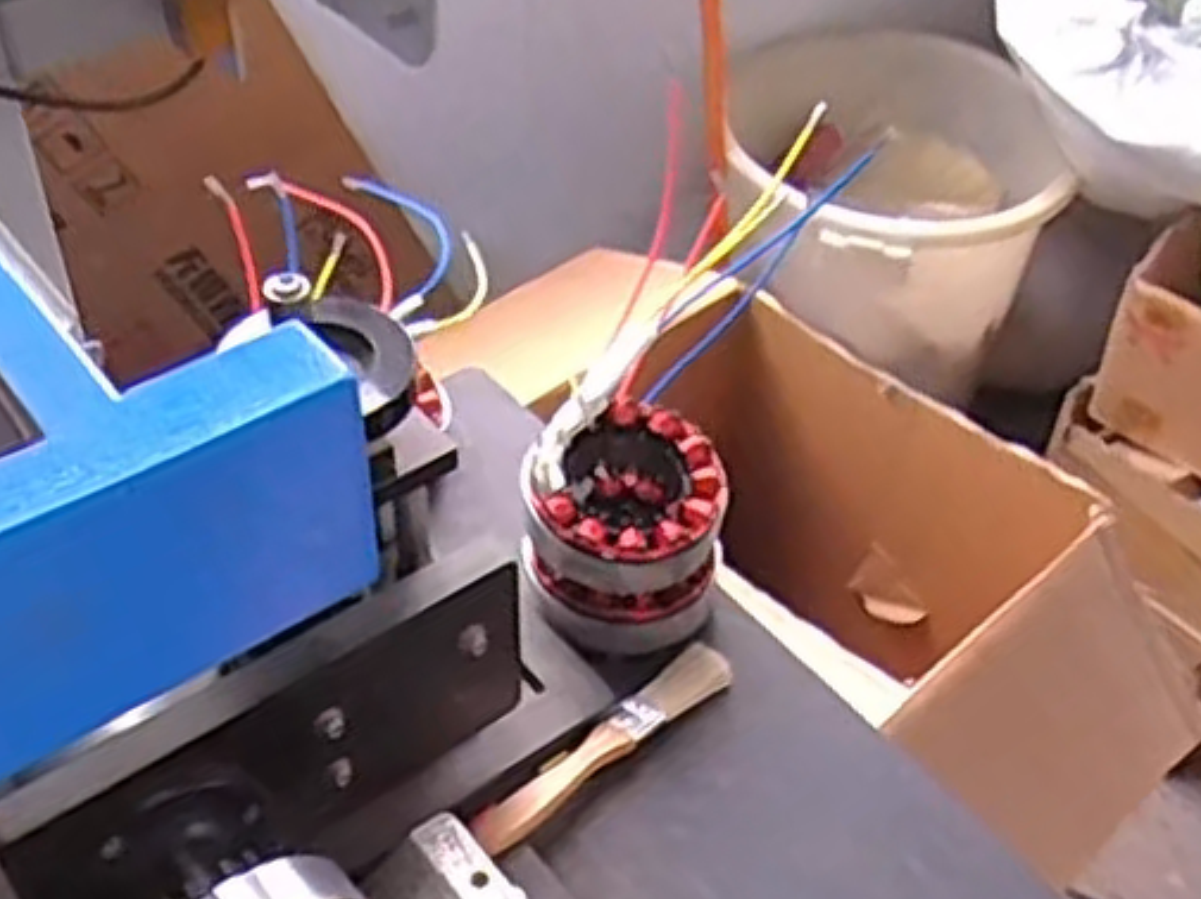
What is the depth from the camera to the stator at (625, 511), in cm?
64.0
